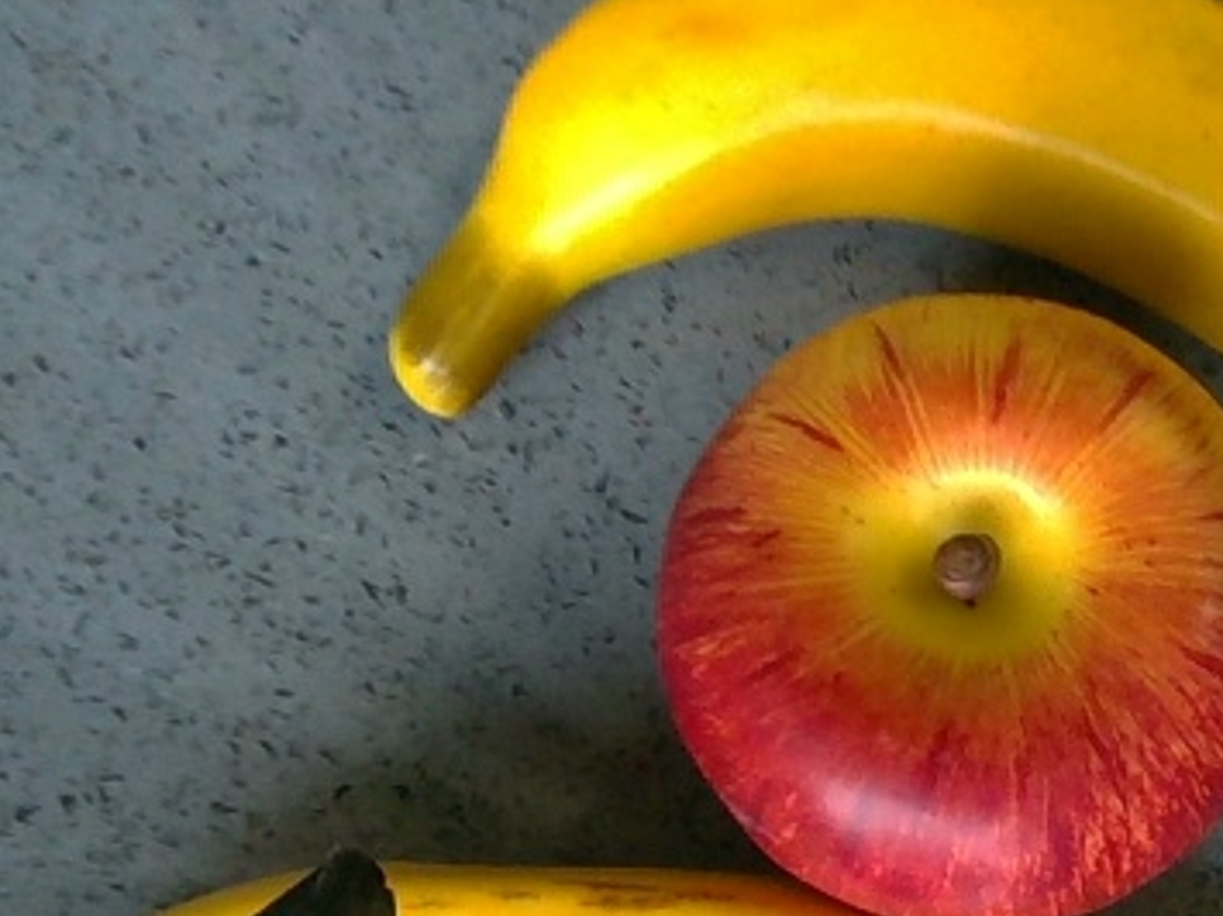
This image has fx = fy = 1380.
Confirm or deny: the apple at (976, 573) is wider than 20 cm. Return JSON.

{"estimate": false}

How far apart are the apple at (976, 573) and the table banana at (1024, 91) in real space, point to point? Give it in cm. Return JSON.

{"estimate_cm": 8.2}

Need depth of the apple at (976, 573) from the camera. Give it in cm. Return JSON.

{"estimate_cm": 14.1}

